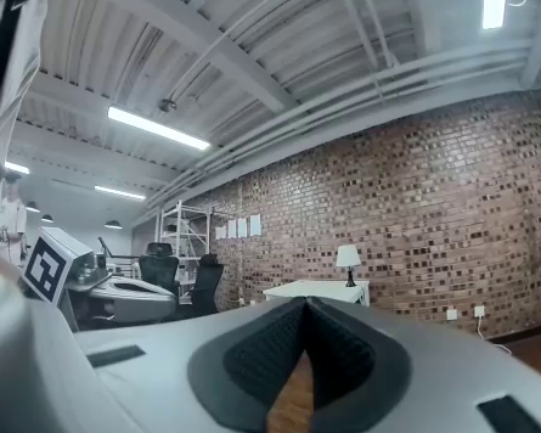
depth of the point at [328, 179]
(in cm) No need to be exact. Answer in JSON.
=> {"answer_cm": 193}
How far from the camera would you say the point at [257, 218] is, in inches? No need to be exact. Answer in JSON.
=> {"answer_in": 102}
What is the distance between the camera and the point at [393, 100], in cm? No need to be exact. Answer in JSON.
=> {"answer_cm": 144}
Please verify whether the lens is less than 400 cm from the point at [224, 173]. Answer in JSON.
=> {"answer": true}
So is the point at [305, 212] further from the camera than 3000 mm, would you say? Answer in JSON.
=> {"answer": false}
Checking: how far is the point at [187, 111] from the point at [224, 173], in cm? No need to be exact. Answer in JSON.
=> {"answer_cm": 128}
